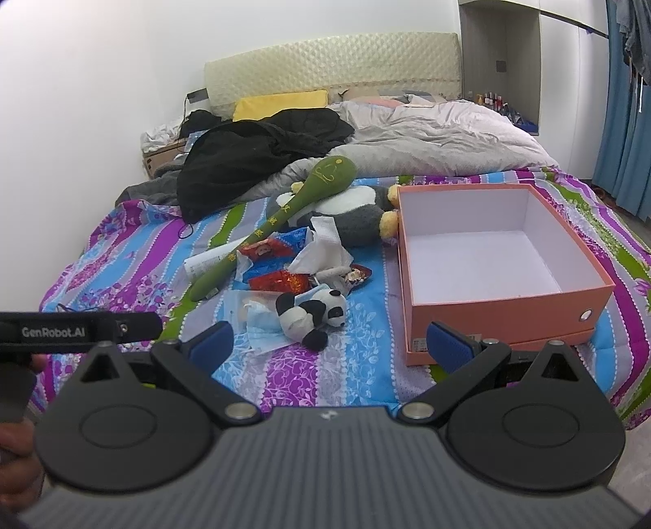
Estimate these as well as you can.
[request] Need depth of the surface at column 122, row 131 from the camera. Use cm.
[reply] Depth: 148.7 centimeters.
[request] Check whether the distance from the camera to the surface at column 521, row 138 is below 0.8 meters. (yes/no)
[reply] no
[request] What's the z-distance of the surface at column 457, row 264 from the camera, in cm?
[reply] Depth: 54.7 centimeters.
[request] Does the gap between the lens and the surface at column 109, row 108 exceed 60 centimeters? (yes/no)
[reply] yes
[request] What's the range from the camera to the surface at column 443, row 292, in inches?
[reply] 19.4 inches from the camera.
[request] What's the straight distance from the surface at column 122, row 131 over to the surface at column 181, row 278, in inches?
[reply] 61.7 inches
